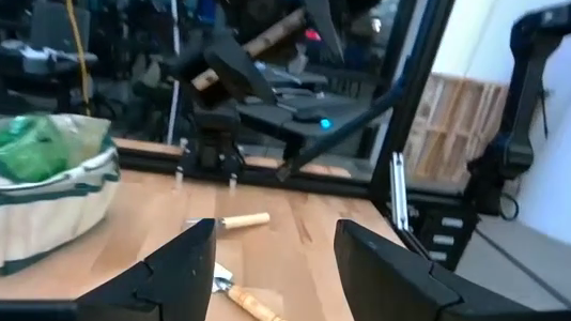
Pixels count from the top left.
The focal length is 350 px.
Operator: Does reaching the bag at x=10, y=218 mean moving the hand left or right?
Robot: left
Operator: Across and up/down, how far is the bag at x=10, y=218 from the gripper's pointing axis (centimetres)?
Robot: 25.6 centimetres to the left / 11.3 centimetres down
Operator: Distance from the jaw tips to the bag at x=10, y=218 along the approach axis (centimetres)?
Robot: 22.6 centimetres
